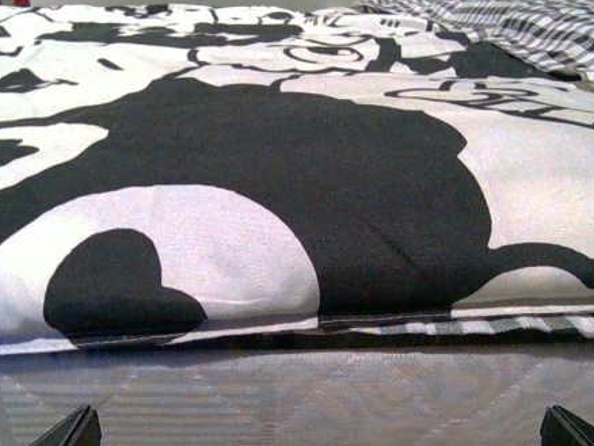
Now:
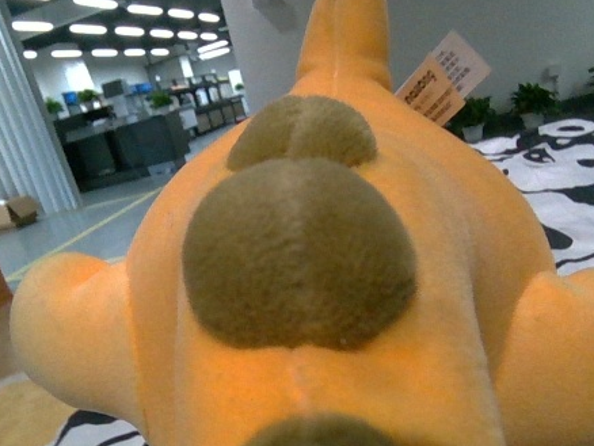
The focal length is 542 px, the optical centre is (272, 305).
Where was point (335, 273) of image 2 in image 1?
moved
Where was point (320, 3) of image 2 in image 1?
out of view
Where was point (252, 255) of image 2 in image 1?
moved
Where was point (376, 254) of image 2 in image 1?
moved
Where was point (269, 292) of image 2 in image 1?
moved
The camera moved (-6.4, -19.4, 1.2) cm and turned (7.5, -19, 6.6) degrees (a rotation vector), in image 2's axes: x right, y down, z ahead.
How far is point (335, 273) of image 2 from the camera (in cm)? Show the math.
Same point in image 1: it moved, so can't triangulate
Depth by eye ≈ 7.1 cm
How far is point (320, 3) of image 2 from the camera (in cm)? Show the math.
Same point in image 1: out of view, so can't triangulate
Depth by eye ≈ 17.4 cm
